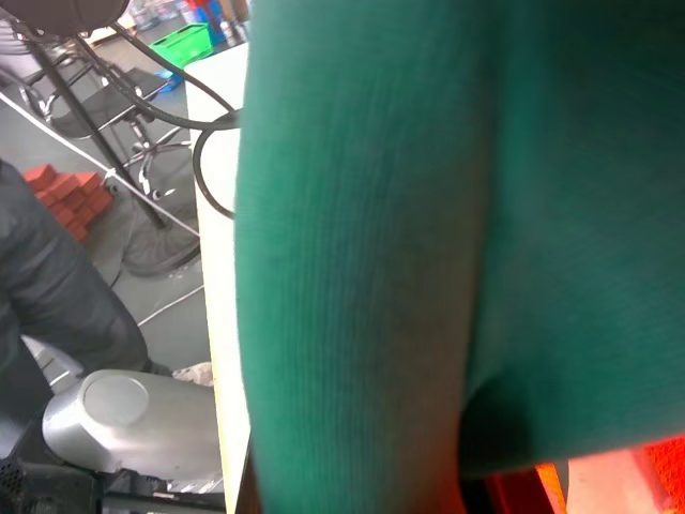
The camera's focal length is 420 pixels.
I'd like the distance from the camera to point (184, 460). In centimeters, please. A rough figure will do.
Approximately 39 centimeters.

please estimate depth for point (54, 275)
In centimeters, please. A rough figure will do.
Close to 72 centimeters.

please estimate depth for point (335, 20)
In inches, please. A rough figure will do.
Roughly 2 inches from the viewpoint.

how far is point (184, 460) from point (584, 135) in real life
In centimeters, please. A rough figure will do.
About 43 centimeters apart.

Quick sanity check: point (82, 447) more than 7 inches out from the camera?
Yes.

